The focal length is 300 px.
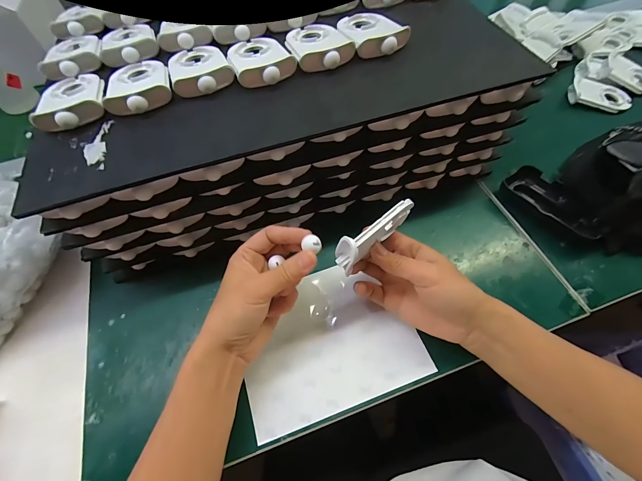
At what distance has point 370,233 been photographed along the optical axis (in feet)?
0.77

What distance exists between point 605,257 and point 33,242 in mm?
611

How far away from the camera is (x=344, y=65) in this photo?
30.7 cm

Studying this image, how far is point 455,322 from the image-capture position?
259 mm

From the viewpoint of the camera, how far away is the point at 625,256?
0.34 metres

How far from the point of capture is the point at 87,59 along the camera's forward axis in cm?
32.3

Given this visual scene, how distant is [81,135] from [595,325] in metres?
1.38

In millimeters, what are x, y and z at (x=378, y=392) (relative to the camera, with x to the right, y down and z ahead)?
(52, 138, 274)

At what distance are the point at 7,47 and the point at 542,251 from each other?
0.85 metres

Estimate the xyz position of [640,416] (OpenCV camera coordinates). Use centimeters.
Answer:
(25.3, 14.0, 24.0)

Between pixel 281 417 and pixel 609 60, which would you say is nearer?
pixel 281 417

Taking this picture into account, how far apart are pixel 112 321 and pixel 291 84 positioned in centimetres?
31.0

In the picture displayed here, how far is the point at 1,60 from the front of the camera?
0.49 metres

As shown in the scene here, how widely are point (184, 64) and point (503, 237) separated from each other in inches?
15.64

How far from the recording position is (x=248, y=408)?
0.907ft

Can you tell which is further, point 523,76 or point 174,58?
point 174,58

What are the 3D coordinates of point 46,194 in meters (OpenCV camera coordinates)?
(-0.219, -0.037, 0.242)

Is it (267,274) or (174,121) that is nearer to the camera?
(267,274)

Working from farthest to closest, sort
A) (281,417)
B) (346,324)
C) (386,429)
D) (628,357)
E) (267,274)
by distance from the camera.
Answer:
(628,357)
(386,429)
(346,324)
(281,417)
(267,274)

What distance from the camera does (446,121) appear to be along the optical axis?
302mm

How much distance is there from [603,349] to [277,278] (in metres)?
1.25

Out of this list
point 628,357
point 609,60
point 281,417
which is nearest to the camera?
point 281,417

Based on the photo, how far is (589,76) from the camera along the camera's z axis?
0.49 meters
